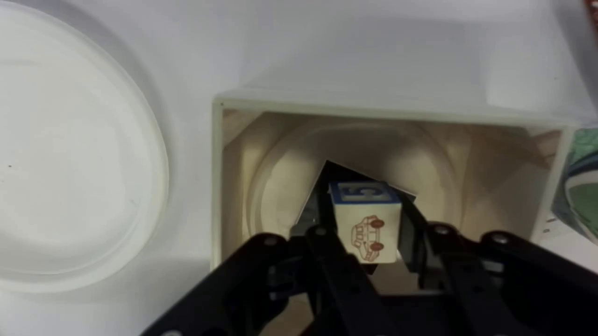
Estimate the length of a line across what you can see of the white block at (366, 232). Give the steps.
Real size ≈ 3.9 cm
Endpoints: (365, 181), (368, 263)
Size in the image = √((368 − 365)² + (263 − 181)²) = 82 px
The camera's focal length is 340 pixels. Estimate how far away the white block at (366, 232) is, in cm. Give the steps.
Depth = focal length × real size / size in the image = 340 × 3.9 / 82 = 16.2 cm
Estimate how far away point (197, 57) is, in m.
0.173
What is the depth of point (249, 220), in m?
0.192
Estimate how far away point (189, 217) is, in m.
0.198
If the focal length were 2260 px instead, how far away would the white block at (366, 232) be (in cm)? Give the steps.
Depth = focal length × real size / size in the image = 2260 × 3.9 / 82 = 107.5 cm
